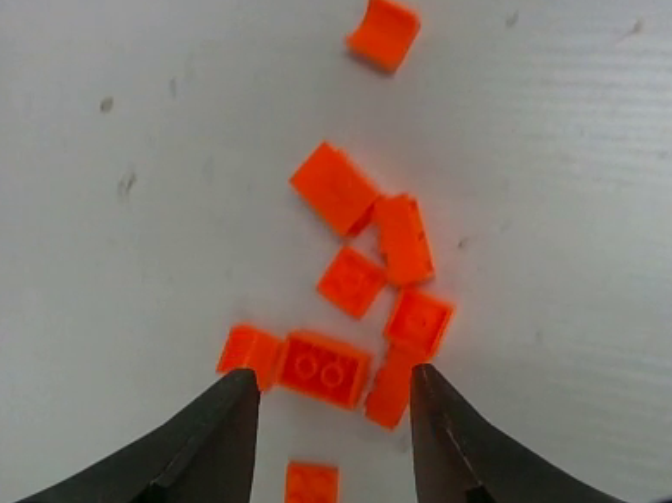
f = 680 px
Horizontal side of the orange lego at (x=390, y=28) where the fingertips appear: left
Toward the orange lego at (x=390, y=28), the small orange brick at (x=309, y=484) must move in the image in this vertical direction: up.
